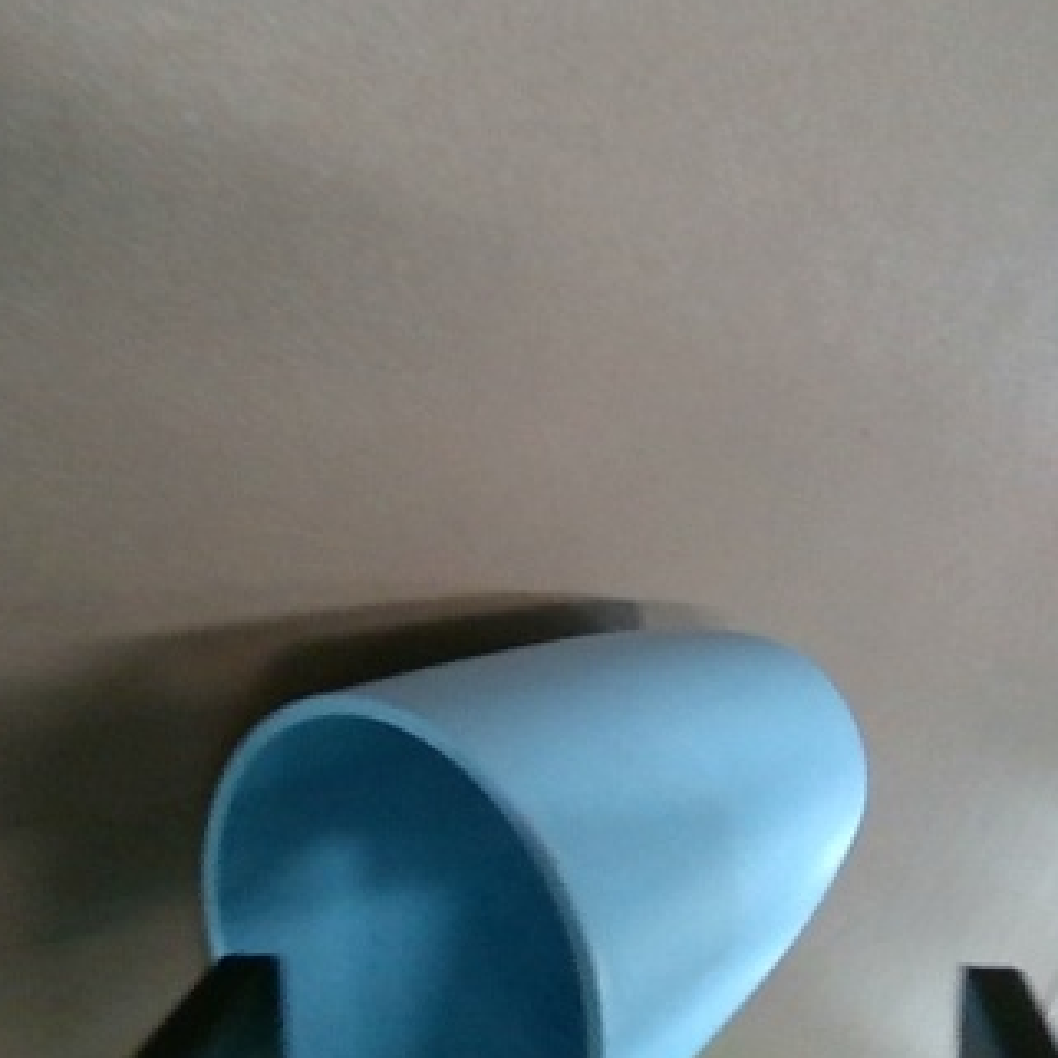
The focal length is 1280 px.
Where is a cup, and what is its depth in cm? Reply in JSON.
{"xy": [578, 914], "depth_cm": 15.4}
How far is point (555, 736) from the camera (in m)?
0.171
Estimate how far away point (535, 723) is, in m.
0.171
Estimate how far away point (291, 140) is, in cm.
15.1
